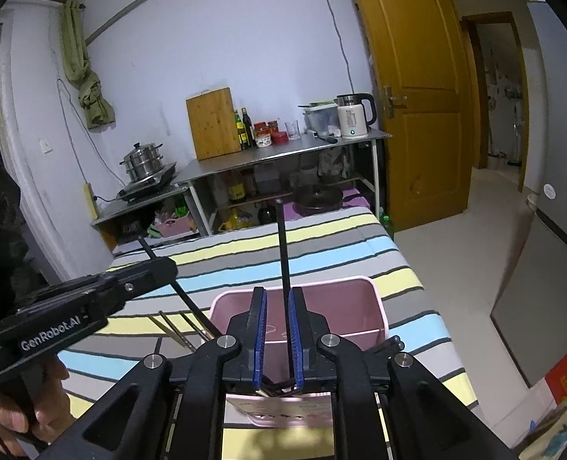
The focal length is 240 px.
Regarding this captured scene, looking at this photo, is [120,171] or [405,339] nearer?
[405,339]

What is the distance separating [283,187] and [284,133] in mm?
363

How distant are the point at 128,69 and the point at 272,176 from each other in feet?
4.473

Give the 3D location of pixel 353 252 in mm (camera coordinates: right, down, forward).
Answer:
(136, 43, 446)

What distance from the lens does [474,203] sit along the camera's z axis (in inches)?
65.04

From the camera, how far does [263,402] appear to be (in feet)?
0.510

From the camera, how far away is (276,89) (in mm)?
1371

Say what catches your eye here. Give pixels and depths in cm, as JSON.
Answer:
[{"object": "pink bin", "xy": [374, 304], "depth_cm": 18.8}, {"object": "striped tablecloth", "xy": [316, 246], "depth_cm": 49.0}]

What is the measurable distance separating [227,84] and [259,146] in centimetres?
49.2

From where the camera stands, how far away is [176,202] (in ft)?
4.160

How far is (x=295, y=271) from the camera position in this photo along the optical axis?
436 mm

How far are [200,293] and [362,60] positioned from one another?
1728mm

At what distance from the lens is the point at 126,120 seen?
1.323m

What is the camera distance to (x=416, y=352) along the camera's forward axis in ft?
0.790

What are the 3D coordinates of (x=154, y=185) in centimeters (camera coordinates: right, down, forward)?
(-70.9, -25.0, 115.9)

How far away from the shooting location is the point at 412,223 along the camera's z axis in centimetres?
156.5

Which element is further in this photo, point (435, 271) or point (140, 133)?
point (140, 133)
